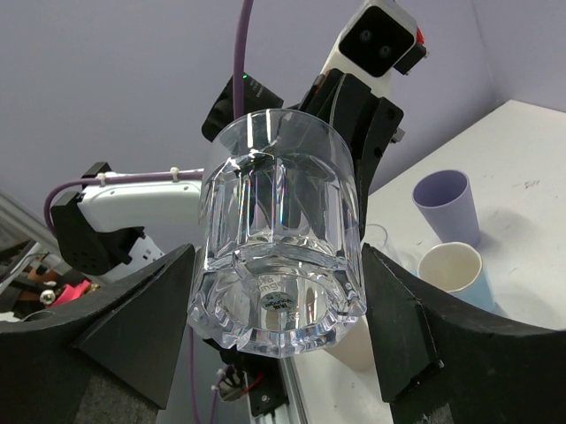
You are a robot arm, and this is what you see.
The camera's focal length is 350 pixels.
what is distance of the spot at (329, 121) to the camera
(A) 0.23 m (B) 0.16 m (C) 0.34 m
A
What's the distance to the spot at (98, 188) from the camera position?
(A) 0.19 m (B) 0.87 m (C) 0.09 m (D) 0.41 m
D
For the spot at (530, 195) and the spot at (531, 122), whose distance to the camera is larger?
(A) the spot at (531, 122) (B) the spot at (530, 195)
A
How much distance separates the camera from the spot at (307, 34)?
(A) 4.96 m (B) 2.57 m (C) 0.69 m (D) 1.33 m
C
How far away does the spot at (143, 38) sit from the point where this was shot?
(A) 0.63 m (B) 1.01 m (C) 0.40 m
A
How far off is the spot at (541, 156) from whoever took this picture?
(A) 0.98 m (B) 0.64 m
B
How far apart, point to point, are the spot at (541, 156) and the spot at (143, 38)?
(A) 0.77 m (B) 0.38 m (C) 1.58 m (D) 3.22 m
A
